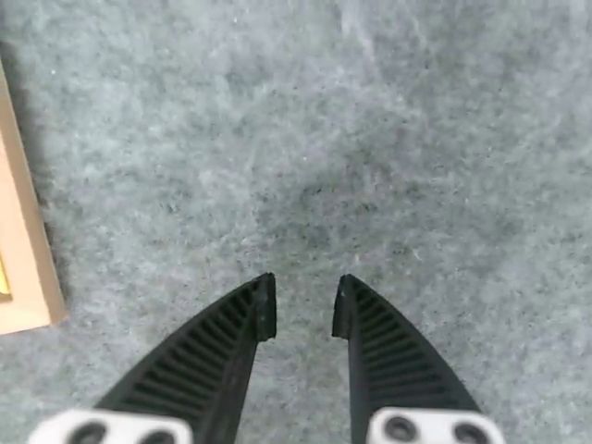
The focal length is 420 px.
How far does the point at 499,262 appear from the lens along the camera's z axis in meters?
0.143

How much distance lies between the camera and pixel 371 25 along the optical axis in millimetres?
132

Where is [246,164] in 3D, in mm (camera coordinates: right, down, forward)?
(-19, -19, 136)

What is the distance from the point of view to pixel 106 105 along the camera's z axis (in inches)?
5.21

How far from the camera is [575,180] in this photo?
142 mm

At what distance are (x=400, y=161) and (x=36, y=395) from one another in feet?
0.479

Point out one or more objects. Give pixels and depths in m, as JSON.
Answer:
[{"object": "grey cloth", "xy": [370, 139], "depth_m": 0.137}, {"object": "tray", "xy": [23, 268], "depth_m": 0.127}]

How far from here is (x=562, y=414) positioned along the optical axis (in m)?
0.151

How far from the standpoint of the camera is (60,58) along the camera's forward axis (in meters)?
0.130

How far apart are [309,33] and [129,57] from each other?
0.187 feet

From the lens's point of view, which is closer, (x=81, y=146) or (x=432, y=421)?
(x=432, y=421)

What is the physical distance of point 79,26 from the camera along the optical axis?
0.424 feet

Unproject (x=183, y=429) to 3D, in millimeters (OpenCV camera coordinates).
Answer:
(-21, 36, 73)

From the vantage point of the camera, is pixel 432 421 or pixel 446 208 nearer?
pixel 432 421

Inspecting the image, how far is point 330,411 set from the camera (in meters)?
0.146

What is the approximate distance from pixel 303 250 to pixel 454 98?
70 millimetres

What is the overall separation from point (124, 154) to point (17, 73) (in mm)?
41

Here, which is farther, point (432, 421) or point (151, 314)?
point (151, 314)
